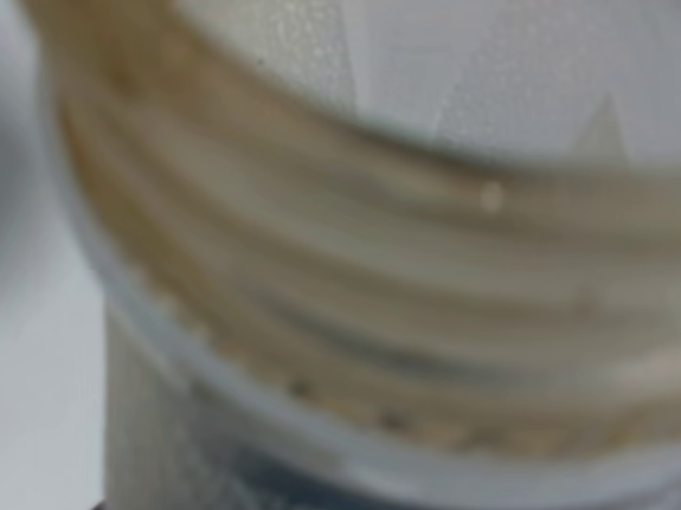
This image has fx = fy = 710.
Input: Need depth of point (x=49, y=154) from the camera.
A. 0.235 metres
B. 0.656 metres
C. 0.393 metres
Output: A. 0.235 metres
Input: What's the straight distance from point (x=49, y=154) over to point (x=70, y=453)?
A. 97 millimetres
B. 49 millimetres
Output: A. 97 millimetres
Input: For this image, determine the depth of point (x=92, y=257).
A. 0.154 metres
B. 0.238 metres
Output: B. 0.238 metres
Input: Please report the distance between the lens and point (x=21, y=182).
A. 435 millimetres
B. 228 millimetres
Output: B. 228 millimetres
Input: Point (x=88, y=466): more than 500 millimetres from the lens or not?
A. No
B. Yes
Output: A. No
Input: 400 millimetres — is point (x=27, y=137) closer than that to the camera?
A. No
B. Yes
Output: B. Yes
